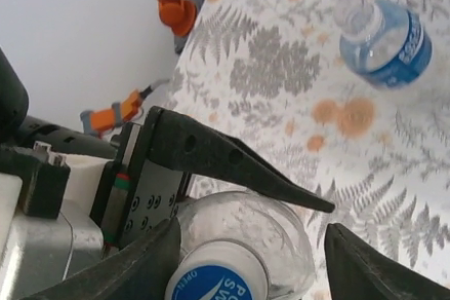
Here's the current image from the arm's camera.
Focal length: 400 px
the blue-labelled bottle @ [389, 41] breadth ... 60 mm.
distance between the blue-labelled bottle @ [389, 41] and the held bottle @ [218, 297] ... 257 mm.
